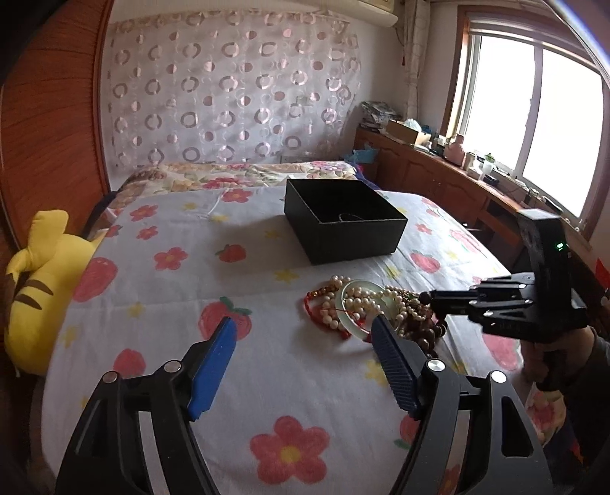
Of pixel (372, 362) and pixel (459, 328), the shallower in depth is pixel (372, 362).
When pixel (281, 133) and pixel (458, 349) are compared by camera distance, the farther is pixel (281, 133).
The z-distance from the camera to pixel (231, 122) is 168.5 centimetres.
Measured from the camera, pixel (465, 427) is 12.6 centimetres away.
